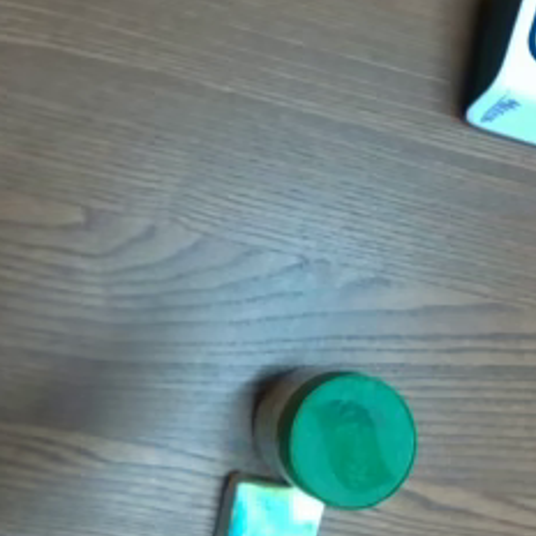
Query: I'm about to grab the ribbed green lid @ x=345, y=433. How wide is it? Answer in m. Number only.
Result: 0.069
